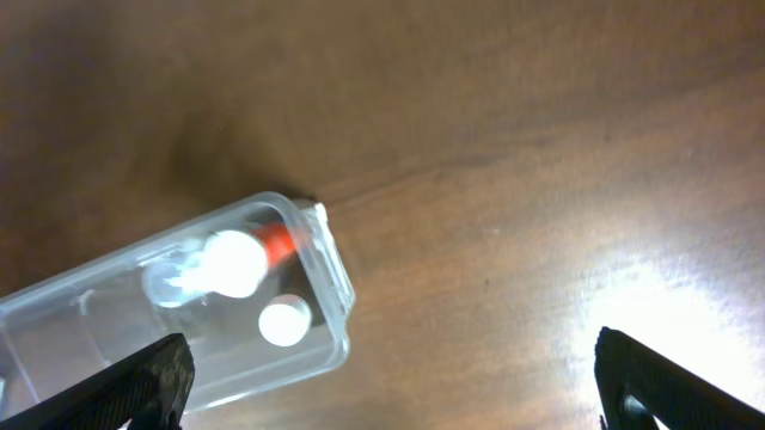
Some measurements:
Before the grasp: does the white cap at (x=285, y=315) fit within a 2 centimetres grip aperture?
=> No
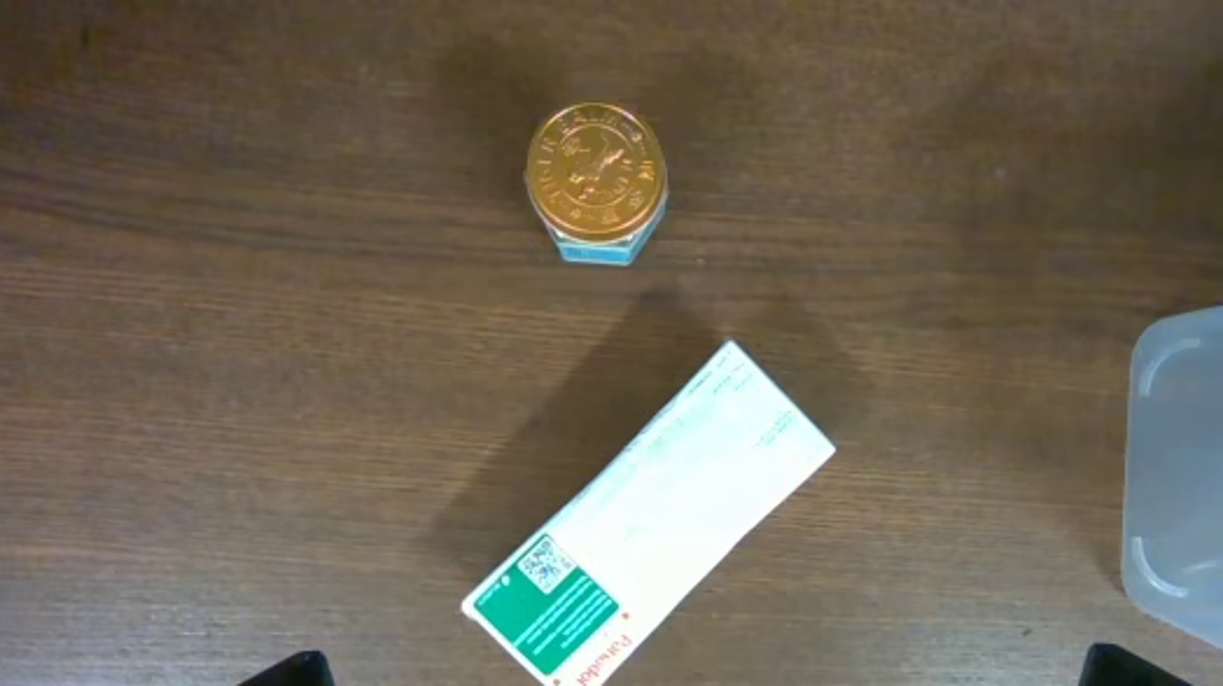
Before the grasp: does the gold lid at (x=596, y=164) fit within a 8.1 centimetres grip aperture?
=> Yes
